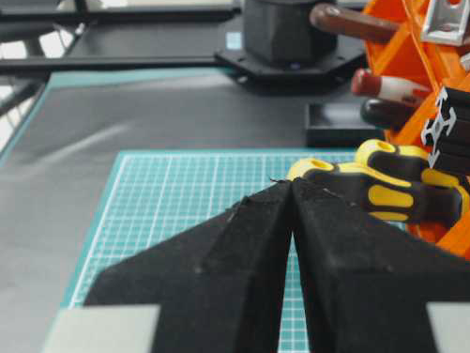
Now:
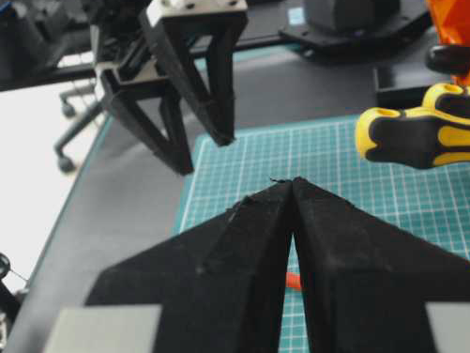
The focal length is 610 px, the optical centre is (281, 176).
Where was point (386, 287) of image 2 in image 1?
on the gripper
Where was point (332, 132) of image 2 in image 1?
[258, 164]
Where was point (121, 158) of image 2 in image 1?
[34, 166]
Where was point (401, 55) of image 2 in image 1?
[334, 94]
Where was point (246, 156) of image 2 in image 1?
[168, 178]
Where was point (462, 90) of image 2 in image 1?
[394, 149]
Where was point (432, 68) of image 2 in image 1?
[366, 119]
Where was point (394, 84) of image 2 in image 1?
[324, 124]
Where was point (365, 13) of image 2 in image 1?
[302, 48]
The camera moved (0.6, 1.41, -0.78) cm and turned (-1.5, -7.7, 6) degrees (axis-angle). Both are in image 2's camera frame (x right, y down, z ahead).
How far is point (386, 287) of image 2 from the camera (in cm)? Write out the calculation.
Same point in image 1: it moves with the camera, so can't triangulate
Estimated depth ≈ 7.5 cm
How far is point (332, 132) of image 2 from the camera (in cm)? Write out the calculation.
Same point in image 1: (258, 164)
Lens distortion: small
Without the rotation = (258, 164) rotated by (1.5, 7.7, -6) degrees = (338, 146)
Parallax in y = 146 − 132 = 14 px
Pixels from centre = 146 − 176 = -30 px
Depth = (focal length × move down − pixels from centre × move ahead) / parallax = (610 × 1.41 − (-30) × (-0.78)) / 14 = (860.1 − 23.4) / 14 = 836.7 / 14 = 59.8 cm
